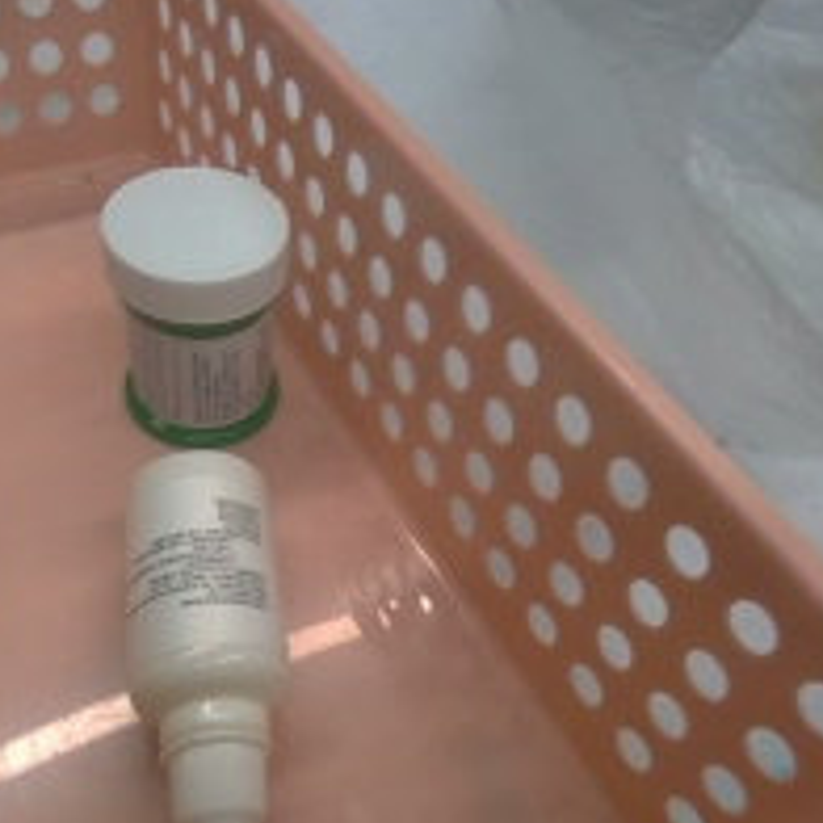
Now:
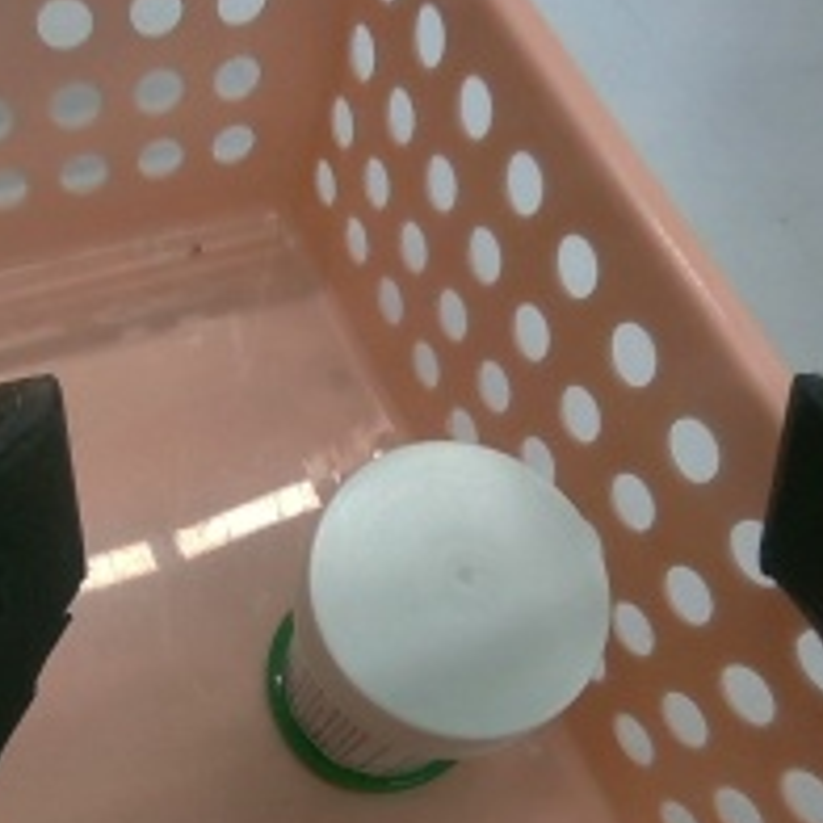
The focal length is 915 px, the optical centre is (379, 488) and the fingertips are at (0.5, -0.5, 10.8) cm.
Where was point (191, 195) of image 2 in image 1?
[80, 137]
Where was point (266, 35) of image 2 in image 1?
[110, 18]
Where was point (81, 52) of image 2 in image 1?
out of view
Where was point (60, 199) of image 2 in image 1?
out of view
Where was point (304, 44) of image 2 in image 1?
[136, 23]
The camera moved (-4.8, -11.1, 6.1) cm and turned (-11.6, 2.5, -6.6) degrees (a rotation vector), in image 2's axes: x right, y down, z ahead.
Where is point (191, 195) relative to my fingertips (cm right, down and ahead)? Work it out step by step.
In image 1: (80, 137)
Lens distortion: small
With the camera's turn undone = (80, 137) rotated by (11.6, -2.5, 6.6) degrees = (58, -145)
Parallax in y = -145 - 195 = -340 px
Pixels from centre = -145 - 488 = -633 px
Depth = (focal length × move down - pixels from centre × move ahead) / parallax = (915 × (-11.1) - (-633) × 6.1) / (-340) = (-10156.5 - (-3861.3)) / (-340) = -6295.2 / (-340) = 18.5 cm
Right of the camera = (x - centre x) × depth / focal length = (191 - 379) × 18.5 / 915 = -3.8 cm
Down from the camera = (y - centre y) × depth / focal length = (195 - 488) × 18.5 / 915 = -5.9 cm
From the fingertips = (right, down, depth) - fingertips = (-3.8, -5.9, 18.5) - (0.5, -0.5, 10.8) = (-4.3, -5.4, 7.7) cm
Would the fingertips close on that exact spot? no
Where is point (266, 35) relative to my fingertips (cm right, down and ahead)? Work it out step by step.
In image 1: (110, 18)
Lens distortion: small
With the camera's turn undone = (110, 18) rotated by (11.6, -2.5, 6.6) degrees = (100, -293)
Parallax in y = -293 - 35 = -328 px
Pixels from centre = -293 - 488 = -781 px
Depth = (focal length × move down - pixels from centre × move ahead) / parallax = (915 × (-11.1) - (-781) × 6.1) / (-328) = (-10156.5 - (-4764.1)) / (-328) = -5392.4 / (-328) = 16.4 cm
Right of the camera = (x - centre x) × depth / focal length = (266 - 379) × 16.4 / 915 = -2.0 cm
Down from the camera = (y - centre y) × depth / focal length = (35 - 488) × 16.4 / 915 = -8.1 cm
From the fingertips = (right, down, depth) - fingertips = (-2.0, -8.1, 16.4) - (0.5, -0.5, 10.8) = (-2.5, -7.6, 5.6) cm
Would the fingertips close on that exact spot? no
